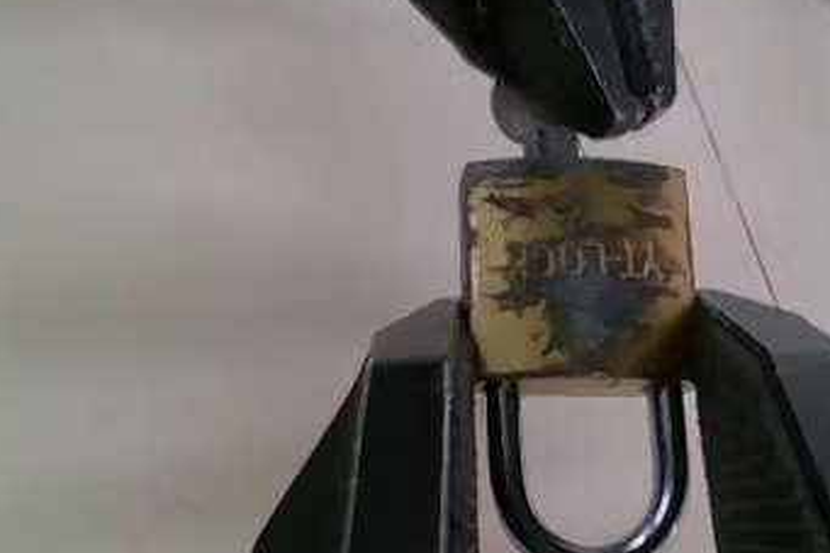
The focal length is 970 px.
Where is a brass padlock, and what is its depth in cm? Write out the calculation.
Location: (580, 291)
Edges: (465, 277), (691, 267)
Apparent span = √((691 − 465)² + (277 − 267)²) = 226 px
Physical span ≈ 2.3 cm
Depth = focal length × physical span / apparent span = 970 × 2.3 / 226 = 9.9 cm
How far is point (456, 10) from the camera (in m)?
0.107
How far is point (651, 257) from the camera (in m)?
0.100
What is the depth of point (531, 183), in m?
0.102
